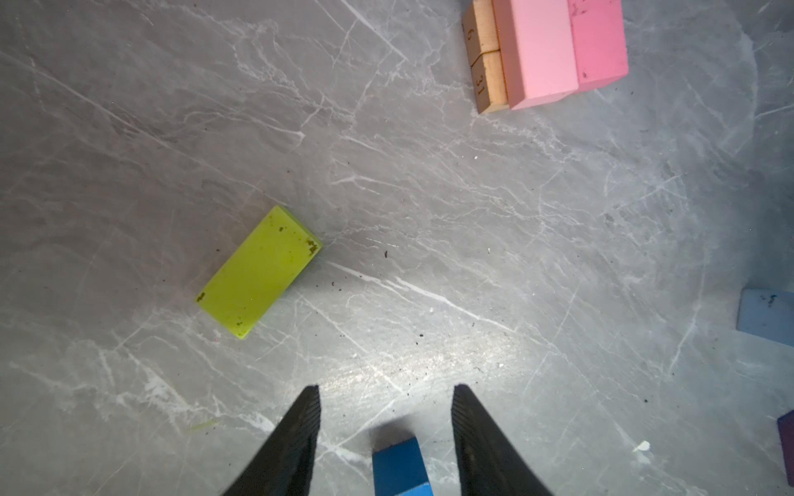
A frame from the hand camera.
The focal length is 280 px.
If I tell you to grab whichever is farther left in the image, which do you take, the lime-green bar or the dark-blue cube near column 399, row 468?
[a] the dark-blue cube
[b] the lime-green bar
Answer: b
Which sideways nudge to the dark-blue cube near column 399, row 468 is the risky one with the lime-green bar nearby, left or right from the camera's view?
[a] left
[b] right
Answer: a
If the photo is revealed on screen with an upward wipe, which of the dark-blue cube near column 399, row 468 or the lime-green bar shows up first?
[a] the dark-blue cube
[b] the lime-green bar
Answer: a
